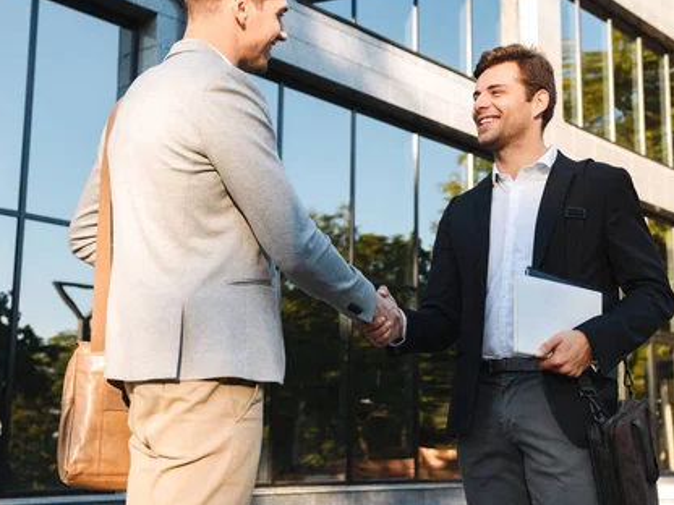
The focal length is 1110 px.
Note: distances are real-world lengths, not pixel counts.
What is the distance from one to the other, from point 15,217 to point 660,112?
13.8 metres

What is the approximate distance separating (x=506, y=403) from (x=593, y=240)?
535 millimetres

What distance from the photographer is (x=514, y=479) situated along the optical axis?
308cm

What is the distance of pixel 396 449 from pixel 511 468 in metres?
9.58

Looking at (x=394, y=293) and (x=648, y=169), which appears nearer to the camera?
(x=394, y=293)

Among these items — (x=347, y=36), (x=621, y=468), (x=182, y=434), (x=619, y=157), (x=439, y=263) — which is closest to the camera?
(x=182, y=434)

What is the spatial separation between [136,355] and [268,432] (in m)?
8.79

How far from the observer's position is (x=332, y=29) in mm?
11886

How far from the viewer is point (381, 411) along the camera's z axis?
12351 mm

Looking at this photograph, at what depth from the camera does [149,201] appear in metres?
2.42

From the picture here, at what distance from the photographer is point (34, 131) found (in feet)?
30.9

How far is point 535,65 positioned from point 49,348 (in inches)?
258

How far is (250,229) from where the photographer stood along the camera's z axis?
96.8 inches

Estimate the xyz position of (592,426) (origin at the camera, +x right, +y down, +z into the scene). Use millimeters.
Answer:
(675, 461, 2915)

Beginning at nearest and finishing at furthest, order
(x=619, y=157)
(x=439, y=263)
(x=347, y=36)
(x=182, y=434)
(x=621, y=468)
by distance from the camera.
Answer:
1. (x=182, y=434)
2. (x=621, y=468)
3. (x=439, y=263)
4. (x=347, y=36)
5. (x=619, y=157)

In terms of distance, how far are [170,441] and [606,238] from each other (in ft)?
4.80

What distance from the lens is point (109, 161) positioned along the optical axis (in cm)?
258

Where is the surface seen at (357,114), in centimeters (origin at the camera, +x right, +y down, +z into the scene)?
(23, -158, 1263)

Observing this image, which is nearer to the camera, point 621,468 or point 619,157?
point 621,468

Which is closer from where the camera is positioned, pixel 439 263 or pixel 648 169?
pixel 439 263

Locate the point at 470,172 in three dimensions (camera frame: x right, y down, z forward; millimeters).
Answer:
(1725, -1035, 14230)

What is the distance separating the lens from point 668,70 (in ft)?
65.3

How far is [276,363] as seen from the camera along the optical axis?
8.05 feet
